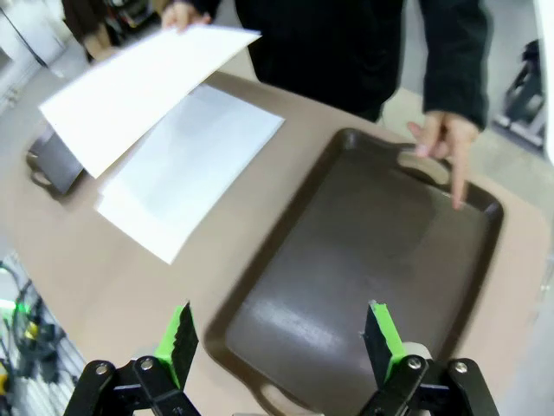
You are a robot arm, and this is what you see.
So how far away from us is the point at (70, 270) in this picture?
Close to 48.4cm.
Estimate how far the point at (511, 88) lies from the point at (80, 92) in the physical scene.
Straight line: 220.4cm.
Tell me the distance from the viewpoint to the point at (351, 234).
41.9cm or so.
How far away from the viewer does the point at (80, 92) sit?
It's about 39.0cm away.
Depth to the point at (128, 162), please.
Its depth is about 55.4cm.
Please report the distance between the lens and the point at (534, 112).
About 138.1cm.
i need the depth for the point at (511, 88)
I'd say 148.6cm.
